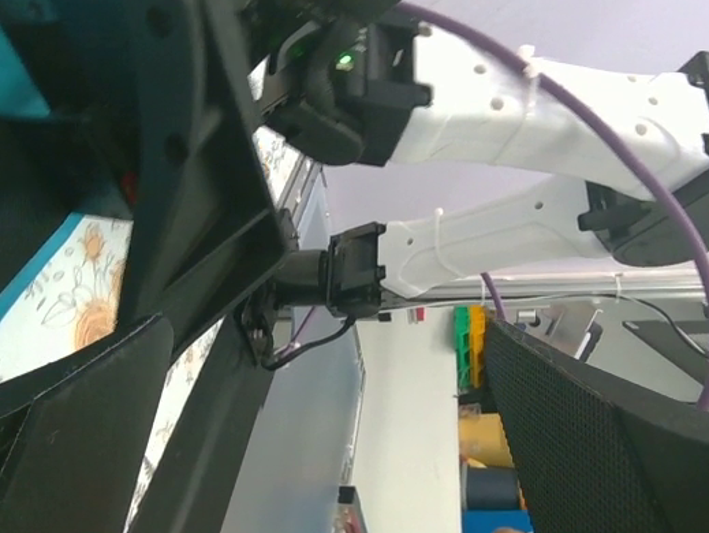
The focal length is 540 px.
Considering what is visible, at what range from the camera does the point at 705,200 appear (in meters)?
0.32

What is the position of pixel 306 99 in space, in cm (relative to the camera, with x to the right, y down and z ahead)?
(-2.3, -8.0, 25.4)

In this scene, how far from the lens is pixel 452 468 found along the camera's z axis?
2.68 metres

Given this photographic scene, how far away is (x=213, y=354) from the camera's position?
450 millimetres

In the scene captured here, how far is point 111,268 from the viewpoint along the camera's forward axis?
31.9 centimetres

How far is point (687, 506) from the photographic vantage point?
6.6 centimetres

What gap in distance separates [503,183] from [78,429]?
2.566 feet

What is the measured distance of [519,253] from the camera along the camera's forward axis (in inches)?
17.66

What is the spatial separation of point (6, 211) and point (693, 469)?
23.4 centimetres

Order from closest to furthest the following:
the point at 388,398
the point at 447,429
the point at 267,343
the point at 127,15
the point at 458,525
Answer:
the point at 127,15
the point at 267,343
the point at 458,525
the point at 447,429
the point at 388,398

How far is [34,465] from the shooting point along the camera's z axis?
80 millimetres

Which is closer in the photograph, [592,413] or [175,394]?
[592,413]

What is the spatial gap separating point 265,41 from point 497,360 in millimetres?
176

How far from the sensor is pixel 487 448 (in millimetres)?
2793

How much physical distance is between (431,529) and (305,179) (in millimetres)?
2178

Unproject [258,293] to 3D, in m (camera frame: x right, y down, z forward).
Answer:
(-0.097, 0.027, 0.540)

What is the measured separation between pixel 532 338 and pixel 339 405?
820 mm

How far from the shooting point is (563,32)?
2.180 ft

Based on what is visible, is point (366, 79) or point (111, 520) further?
point (366, 79)

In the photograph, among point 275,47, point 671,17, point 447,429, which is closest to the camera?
point 275,47

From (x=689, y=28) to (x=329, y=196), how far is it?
0.52m

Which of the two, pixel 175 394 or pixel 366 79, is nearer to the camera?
pixel 366 79

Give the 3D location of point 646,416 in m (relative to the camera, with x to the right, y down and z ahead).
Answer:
(0.044, 0.022, 0.082)
